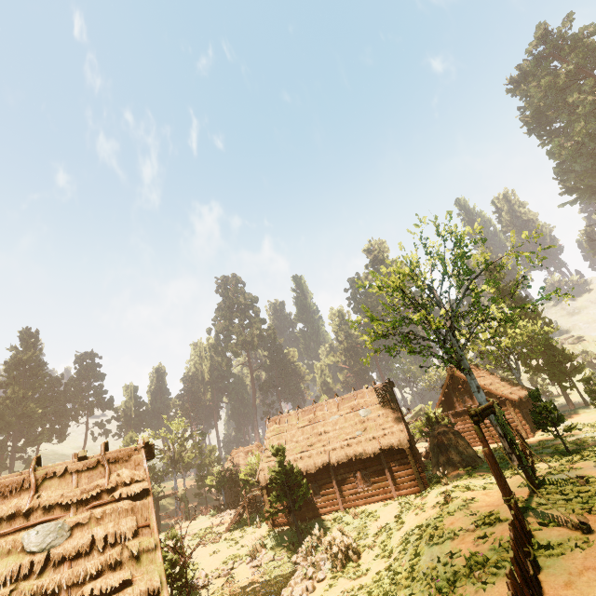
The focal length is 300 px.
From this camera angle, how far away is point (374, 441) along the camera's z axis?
73.3ft

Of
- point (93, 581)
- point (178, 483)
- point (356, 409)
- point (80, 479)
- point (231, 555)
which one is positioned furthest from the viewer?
point (178, 483)

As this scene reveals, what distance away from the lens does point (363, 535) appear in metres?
17.7

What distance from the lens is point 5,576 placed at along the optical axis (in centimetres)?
746

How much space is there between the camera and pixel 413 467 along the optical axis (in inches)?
821

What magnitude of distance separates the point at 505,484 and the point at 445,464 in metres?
12.9

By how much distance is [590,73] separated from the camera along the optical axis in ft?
186

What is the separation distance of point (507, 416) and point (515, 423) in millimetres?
795

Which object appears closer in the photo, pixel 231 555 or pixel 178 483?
pixel 231 555

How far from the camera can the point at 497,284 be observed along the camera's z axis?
866 inches

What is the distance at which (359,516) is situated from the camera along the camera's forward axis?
65.1 feet

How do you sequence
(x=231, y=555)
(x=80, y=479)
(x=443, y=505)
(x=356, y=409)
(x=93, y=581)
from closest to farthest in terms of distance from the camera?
(x=93, y=581), (x=80, y=479), (x=443, y=505), (x=231, y=555), (x=356, y=409)

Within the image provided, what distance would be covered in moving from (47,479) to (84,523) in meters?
2.49

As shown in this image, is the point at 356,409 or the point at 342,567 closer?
the point at 342,567

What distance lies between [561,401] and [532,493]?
52.7 m

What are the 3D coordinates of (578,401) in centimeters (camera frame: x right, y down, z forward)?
(4546, 1681, 4825)

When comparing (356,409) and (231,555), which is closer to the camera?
(231,555)

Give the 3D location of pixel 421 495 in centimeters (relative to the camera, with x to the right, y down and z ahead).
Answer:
(712, 1142, 1720)

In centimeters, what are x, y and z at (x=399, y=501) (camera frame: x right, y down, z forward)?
(677, 1362, 1995)

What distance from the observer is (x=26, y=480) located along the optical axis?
976 cm

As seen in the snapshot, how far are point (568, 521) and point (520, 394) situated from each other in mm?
26337

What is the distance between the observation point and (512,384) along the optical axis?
34.2 meters

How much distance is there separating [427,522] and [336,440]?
1074 centimetres
